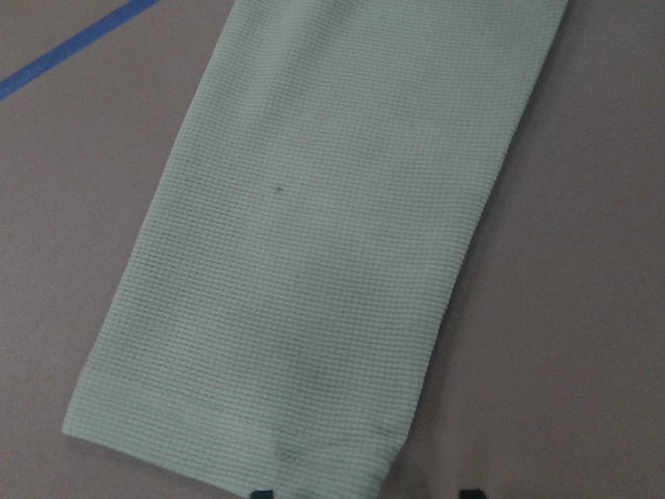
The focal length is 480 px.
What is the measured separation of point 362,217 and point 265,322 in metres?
0.055

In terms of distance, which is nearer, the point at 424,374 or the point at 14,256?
the point at 424,374

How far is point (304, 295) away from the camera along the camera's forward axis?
0.602 feet

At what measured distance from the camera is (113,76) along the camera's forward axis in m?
0.222

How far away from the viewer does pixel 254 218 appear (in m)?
0.195

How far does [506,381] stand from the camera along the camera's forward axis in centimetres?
16.8

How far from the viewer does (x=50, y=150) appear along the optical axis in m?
0.216

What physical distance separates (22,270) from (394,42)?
185 millimetres

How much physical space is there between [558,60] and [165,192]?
17.1 centimetres

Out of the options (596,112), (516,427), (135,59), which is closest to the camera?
(516,427)

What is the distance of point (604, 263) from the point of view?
0.174 meters

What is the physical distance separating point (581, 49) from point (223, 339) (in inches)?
7.29

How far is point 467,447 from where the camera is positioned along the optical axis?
0.537 feet

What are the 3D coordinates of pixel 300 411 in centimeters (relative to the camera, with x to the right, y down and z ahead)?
(-1.2, 5.7, 17.2)

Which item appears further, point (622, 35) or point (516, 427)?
point (622, 35)

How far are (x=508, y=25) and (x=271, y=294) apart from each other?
15.0 cm

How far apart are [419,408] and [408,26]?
0.158 metres

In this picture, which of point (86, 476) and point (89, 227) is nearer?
point (86, 476)

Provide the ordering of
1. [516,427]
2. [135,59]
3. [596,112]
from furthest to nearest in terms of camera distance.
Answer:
[135,59]
[596,112]
[516,427]

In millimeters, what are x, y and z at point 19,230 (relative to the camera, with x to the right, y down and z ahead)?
(-135, -9, 207)

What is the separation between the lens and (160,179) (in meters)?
0.205

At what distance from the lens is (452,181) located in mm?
188

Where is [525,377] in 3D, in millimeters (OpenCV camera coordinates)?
(67, 43, 167)
